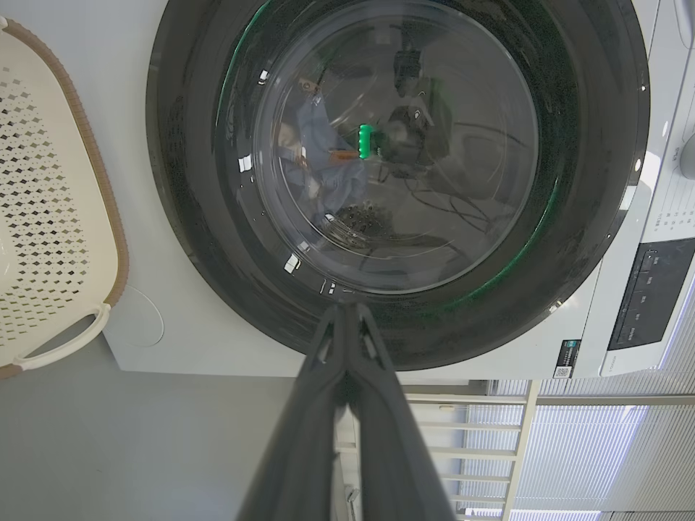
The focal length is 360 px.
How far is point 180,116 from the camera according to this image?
323mm

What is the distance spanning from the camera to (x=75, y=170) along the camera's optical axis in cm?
37.9

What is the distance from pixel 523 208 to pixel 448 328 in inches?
5.90

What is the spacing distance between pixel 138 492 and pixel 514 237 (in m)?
0.720

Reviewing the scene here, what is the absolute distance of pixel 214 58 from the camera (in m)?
0.304

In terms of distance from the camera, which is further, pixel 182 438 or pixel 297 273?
pixel 182 438

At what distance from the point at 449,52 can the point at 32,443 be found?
0.650 meters

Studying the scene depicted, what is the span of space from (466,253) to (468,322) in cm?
7.6

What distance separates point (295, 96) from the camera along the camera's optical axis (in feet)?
1.154

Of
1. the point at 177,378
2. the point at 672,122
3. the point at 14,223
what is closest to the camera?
the point at 672,122

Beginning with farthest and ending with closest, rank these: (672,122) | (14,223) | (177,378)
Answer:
(177,378)
(14,223)
(672,122)

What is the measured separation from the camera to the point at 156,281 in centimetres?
45.4

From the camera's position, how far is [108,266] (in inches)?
15.99

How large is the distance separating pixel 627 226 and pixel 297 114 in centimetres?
36.2

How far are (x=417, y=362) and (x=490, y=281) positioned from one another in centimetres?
12.5

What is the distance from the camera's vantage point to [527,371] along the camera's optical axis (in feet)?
1.473

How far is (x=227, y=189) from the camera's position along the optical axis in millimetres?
353

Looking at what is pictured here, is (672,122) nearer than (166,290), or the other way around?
(672,122)

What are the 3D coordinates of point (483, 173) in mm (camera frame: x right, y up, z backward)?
(135, 87, -343)

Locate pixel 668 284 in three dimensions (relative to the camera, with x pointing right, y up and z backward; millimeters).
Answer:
(370, -27, -386)

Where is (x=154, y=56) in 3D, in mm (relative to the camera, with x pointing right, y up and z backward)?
(-173, 183, -305)

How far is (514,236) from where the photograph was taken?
1.150ft

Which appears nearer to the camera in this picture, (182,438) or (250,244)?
(250,244)
